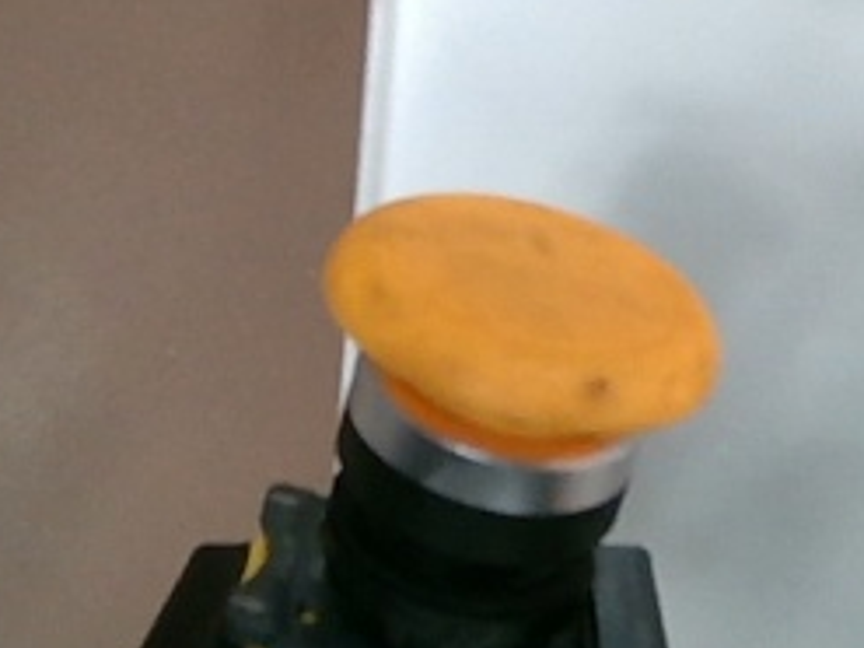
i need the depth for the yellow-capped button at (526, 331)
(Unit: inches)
5.0 in
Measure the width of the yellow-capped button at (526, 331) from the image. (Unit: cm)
3.8 cm
